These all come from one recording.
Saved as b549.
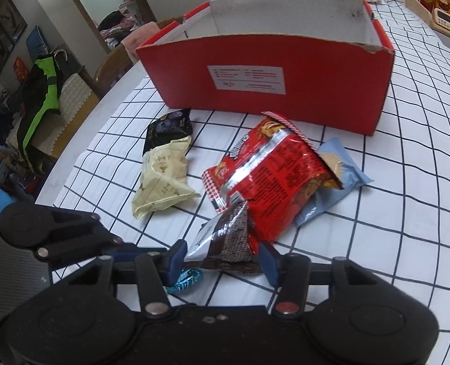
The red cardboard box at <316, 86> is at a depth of 18.2 centimetres.
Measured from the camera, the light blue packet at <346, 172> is 17.2 centimetres away.
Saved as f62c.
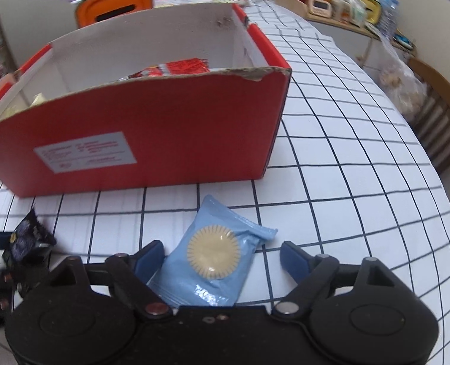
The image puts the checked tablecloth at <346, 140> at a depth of 22.9 centimetres.
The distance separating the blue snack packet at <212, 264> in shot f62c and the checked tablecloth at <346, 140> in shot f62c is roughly 20.6 centimetres.
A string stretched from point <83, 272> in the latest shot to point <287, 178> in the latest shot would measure 17.5 centimetres.
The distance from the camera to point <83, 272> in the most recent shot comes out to 6.8 centimetres.
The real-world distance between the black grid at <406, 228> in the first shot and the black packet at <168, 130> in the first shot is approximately 26.4 centimetres.
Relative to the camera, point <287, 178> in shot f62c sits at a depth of 19.7 centimetres.
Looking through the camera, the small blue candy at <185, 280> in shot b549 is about 16.3 centimetres away.
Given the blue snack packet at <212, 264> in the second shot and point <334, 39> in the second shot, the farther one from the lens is point <334, 39> in the second shot.
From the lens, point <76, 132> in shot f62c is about 11.7 centimetres away.
